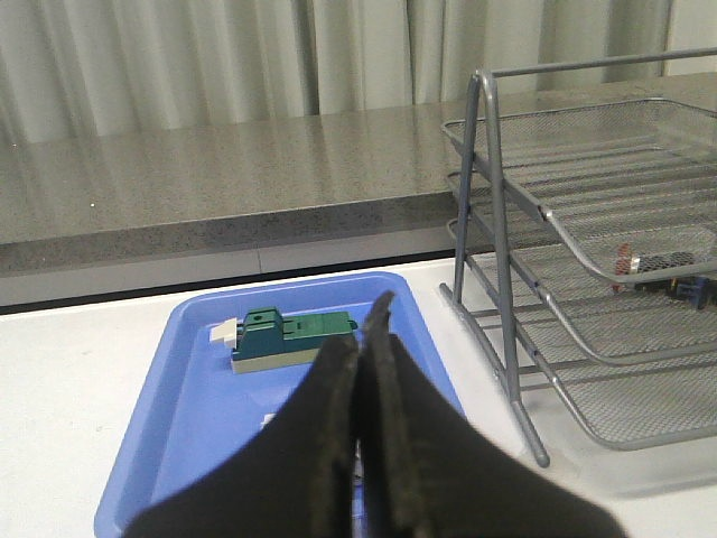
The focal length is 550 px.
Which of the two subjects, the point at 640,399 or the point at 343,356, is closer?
the point at 343,356

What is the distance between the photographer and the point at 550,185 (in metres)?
0.558

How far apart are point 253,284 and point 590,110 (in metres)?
0.459

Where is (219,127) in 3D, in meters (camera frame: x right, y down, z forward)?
(-0.300, -0.250, 1.182)

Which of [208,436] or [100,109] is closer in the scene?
[208,436]

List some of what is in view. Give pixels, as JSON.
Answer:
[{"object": "rack", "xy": [595, 259]}]

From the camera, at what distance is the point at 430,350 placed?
50.0cm

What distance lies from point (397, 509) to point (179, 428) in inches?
17.96

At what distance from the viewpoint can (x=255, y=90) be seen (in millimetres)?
1202

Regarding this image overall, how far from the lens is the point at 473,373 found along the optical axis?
517mm

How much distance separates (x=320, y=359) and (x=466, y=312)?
1.592ft

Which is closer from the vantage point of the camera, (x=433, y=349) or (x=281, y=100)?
(x=433, y=349)

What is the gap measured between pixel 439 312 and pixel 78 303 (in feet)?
1.490

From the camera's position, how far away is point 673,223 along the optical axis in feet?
1.459

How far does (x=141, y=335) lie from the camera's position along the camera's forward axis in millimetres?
623

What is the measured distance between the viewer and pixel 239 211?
692 mm

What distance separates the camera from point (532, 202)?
0.373m

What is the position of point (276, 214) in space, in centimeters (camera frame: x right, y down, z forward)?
(-10.3, -3.6, 68.3)
